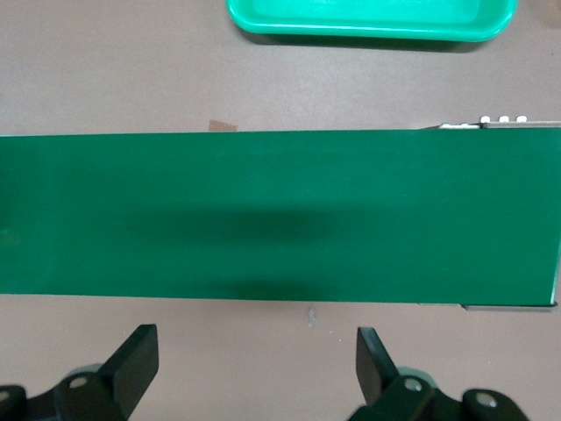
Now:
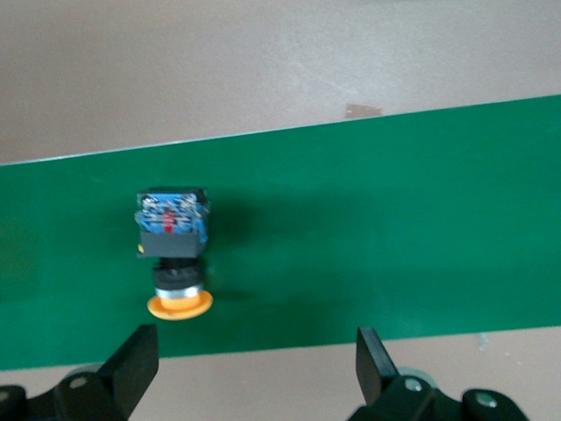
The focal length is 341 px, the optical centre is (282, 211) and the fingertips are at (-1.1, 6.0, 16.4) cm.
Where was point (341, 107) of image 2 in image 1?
[205, 121]
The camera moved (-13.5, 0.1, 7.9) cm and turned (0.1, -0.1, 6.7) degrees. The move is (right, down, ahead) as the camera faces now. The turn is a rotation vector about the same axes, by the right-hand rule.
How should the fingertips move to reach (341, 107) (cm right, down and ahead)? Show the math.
Match in image 1: (205, 121)
Lens distortion: small
Corrected for the turn = (205, 121) rotated by (-0.1, 0.1, -6.7) degrees = (196, 131)
Shift in x = 196 − 341 = -145 px
Pixels from centre = 196 − 282 = -86 px
Depth = (focal length × move right − pixels from centre × move ahead) / shift = (341 × (-13.5) − (-86) × 7.9) / (-145) = (-4603.5 − (-679.4)) / (-145) = -3924.1 / (-145) = 27.1 cm
Right of the camera = (x − centre x) × depth / focal length = (341 − 282) × 27.1 / 341 = 4.7 cm
Down from the camera = (y − centre y) × depth / focal length = (107 − 211) × 27.1 / 341 = -8.3 cm
From the fingertips = (right, down, depth) − fingertips = (4.7, -8.3, 27.1) − (-1.1, 6.0, 16.4) = (5.8, -14.3, 10.7) cm
Between the fingers? no
